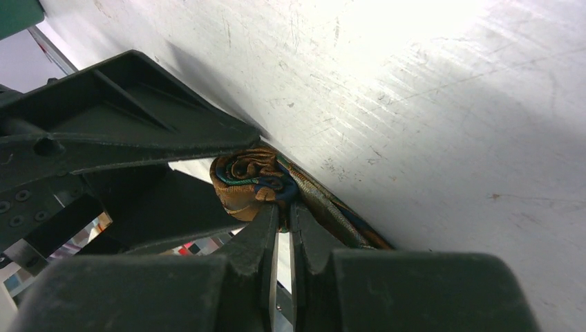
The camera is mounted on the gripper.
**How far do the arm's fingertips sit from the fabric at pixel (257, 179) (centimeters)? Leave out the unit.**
2.1

